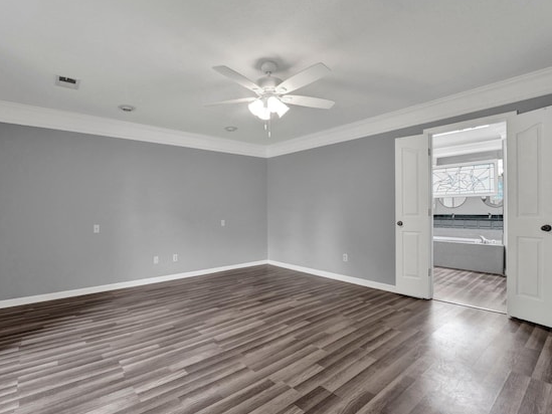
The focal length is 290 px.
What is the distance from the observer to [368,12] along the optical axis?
2.05 meters

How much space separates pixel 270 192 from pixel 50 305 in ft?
13.8

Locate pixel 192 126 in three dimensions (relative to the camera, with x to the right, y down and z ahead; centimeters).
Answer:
(-137, -133, 465)

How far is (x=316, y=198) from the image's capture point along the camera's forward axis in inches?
212

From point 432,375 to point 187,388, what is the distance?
1.76 metres

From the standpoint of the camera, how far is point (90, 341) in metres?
2.60

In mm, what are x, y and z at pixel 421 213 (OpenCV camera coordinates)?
(1967, 89, 3991)

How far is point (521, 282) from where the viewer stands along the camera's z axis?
10.5 feet

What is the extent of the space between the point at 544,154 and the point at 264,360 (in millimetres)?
3389

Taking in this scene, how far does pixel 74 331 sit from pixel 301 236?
3861 mm

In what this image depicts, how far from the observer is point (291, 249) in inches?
230

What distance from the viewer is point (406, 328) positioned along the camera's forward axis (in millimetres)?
2986

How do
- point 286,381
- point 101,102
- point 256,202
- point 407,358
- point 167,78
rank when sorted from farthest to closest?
1. point 256,202
2. point 101,102
3. point 167,78
4. point 407,358
5. point 286,381

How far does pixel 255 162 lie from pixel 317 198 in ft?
5.41

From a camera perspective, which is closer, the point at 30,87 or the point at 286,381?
the point at 286,381

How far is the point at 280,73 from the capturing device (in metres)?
2.89

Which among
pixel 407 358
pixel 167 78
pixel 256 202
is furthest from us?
pixel 256 202

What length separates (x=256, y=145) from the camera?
607cm

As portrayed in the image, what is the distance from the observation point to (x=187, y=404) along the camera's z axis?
5.78ft

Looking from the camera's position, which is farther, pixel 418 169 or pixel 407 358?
pixel 418 169

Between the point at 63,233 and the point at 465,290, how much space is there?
19.1ft

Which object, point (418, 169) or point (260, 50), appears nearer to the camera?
point (260, 50)

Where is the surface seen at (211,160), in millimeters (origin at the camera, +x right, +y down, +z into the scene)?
(-1240, -895, 5448)
